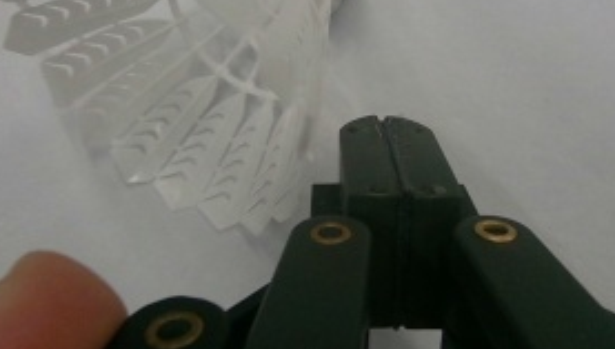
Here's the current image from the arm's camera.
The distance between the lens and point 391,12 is 0.134 metres.
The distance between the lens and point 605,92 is 0.121 metres.
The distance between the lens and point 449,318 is 0.077 metres.
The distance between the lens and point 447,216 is 0.077 metres.
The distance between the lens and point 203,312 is 0.062 metres.
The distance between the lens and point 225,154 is 0.107 metres.
